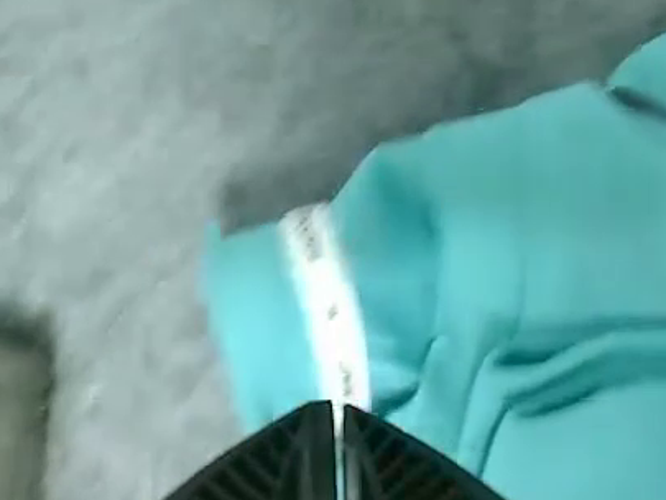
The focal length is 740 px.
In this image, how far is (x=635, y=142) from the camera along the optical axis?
16.0cm

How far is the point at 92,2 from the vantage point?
166 millimetres

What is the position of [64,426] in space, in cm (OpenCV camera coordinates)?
(-6.8, 4.5, 19.2)

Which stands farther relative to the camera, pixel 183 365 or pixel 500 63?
pixel 183 365

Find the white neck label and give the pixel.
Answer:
(321, 296)

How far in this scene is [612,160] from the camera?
0.161 metres

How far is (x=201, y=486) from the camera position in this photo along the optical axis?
10.5 cm

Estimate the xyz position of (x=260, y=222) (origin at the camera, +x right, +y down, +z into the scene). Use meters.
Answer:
(-0.017, -0.006, 0.175)

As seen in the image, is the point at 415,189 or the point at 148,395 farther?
the point at 148,395

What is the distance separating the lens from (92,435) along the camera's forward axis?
0.192 metres

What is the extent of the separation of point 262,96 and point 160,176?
30mm

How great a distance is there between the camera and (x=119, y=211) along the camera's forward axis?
17.7 centimetres

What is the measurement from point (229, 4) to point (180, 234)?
52 millimetres

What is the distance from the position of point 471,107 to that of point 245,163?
0.171ft

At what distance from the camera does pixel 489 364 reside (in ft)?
0.563

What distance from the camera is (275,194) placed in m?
0.173

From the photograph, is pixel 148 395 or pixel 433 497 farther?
pixel 148 395
